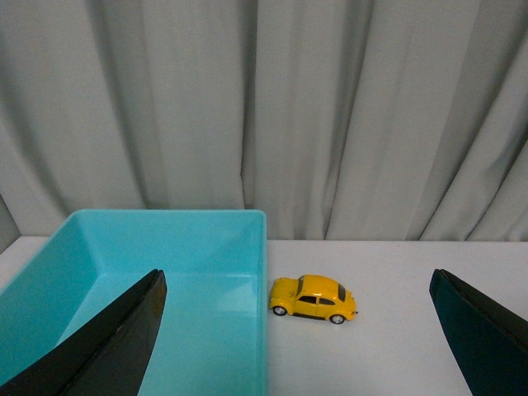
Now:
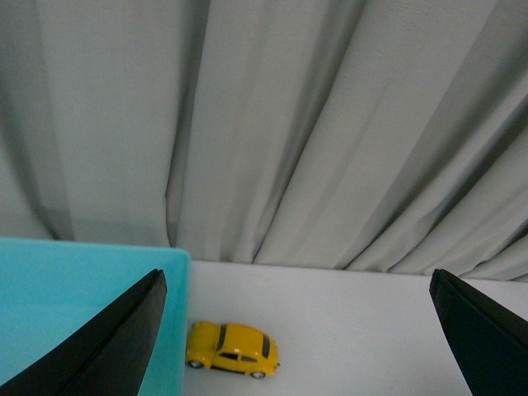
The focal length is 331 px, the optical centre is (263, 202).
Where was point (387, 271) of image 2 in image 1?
[465, 238]
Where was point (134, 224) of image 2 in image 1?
[219, 205]
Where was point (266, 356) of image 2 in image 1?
[342, 300]
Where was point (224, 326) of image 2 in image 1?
[301, 278]
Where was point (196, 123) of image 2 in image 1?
[257, 103]
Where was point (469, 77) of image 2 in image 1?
[492, 15]
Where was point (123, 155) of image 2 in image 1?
[205, 140]
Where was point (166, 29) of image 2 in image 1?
[227, 31]
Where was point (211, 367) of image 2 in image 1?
[293, 313]
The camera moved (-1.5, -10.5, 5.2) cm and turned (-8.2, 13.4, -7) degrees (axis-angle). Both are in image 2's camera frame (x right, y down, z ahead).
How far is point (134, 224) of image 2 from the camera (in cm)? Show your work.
Same point in image 1: (219, 205)
Lens distortion: small
With the camera's turn undone = (219, 205) rotated by (8.2, -13.4, 7) degrees = (138, 145)
Disparity in y = 145 − 224 = -79 px
Pixels from centre = 145 − 202 = -57 px
Depth = (focal length × move down − pixels from centre × move ahead) ÷ disparity = (331 × (-10.5) − (-57) × 5.2) ÷ (-79) = (-3475.5 − (-296.4)) ÷ (-79) = -3179.1 ÷ (-79) = 40.2 cm
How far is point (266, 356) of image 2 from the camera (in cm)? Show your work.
Same point in image 1: (342, 300)
Lens distortion: small
With the camera's turn undone = (342, 300) rotated by (8.2, -13.4, 7) degrees = (253, 252)
Disparity in y = 252 − 356 = -104 px
Pixels from centre = 252 − 202 = 50 px
Depth = (focal length × move down − pixels from centre × move ahead) ÷ disparity = (331 × (-10.5) − 50 × 5.2) ÷ (-104) = (-3475.5 − 260) ÷ (-104) = -3735.5 ÷ (-104) = 35.9 cm
